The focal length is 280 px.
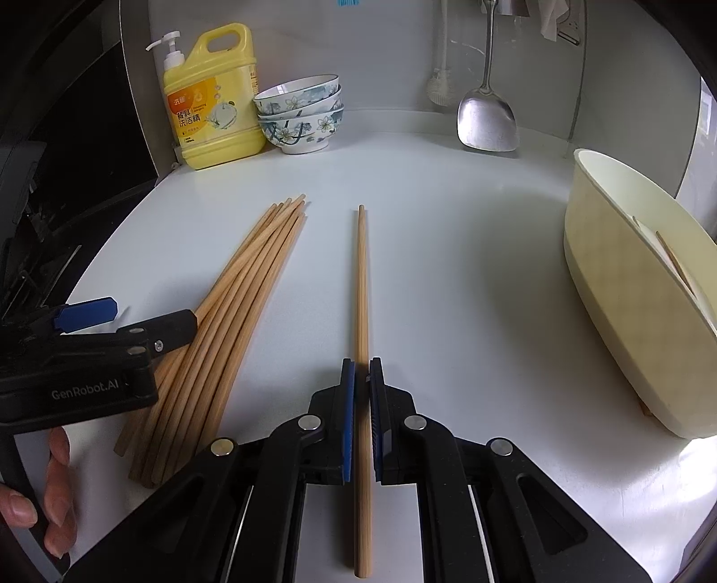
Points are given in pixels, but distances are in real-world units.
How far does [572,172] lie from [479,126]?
0.664 feet

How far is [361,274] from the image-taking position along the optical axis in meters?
0.171

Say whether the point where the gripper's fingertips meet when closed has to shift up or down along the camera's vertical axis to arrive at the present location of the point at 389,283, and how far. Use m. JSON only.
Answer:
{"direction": "up", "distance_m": 0.050}

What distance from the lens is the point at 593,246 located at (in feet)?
0.389

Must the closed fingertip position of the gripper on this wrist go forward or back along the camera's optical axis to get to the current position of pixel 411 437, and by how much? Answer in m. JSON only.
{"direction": "back", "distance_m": 0.057}

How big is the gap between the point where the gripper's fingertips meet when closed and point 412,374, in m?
0.025

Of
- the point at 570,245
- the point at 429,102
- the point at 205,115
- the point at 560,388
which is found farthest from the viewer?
the point at 429,102

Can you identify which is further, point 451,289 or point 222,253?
point 222,253

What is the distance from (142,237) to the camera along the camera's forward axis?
23.3 centimetres

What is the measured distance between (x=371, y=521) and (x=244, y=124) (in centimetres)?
43.7

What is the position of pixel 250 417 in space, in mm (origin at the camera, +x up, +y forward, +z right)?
(-54, 118, -53)

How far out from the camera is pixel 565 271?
17.3 centimetres

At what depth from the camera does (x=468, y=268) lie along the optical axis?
0.576 ft

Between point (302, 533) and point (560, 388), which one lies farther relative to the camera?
point (560, 388)

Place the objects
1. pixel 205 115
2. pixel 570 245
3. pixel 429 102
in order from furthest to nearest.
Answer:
pixel 429 102 → pixel 205 115 → pixel 570 245

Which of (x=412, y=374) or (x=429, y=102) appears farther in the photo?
(x=429, y=102)

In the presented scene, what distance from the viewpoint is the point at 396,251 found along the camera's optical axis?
0.617 feet

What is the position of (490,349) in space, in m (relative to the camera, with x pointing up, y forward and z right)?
(-0.024, 0.136, 0.070)

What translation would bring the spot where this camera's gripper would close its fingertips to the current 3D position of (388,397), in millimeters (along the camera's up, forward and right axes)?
(4, -36, 9)

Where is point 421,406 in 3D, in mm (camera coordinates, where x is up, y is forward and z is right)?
(-47, 119, 28)

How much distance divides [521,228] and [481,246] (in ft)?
0.196

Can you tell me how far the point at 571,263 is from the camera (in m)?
0.154

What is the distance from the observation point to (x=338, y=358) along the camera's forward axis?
13.8 centimetres

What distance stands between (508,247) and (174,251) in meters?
0.285

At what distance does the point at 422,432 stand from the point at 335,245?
150 millimetres

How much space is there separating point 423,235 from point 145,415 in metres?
0.219

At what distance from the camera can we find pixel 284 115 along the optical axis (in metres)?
0.266
